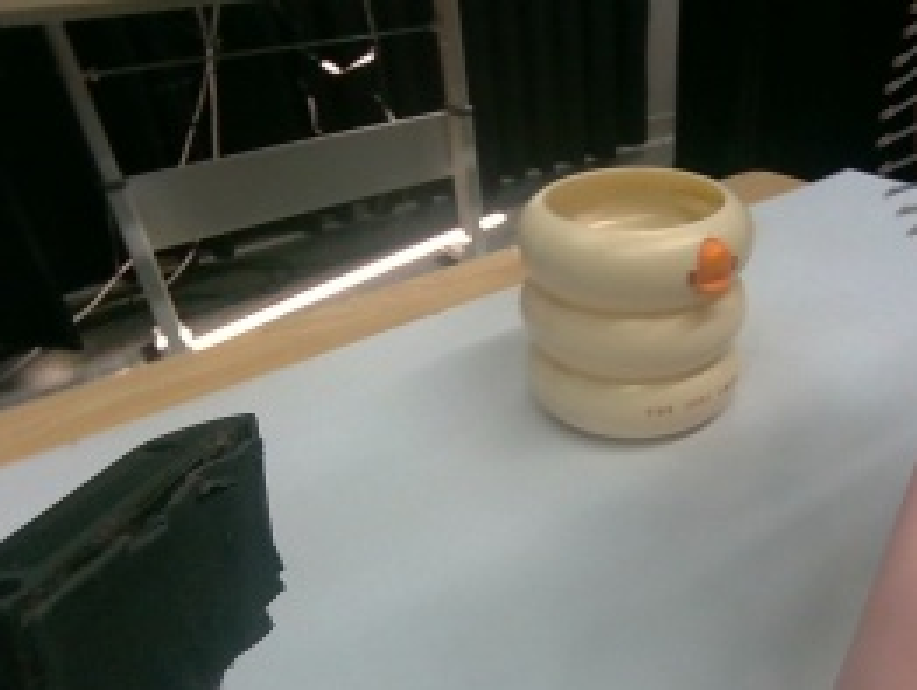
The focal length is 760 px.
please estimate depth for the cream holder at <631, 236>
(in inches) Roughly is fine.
Roughly 11 in.
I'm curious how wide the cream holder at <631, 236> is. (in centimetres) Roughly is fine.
10 cm
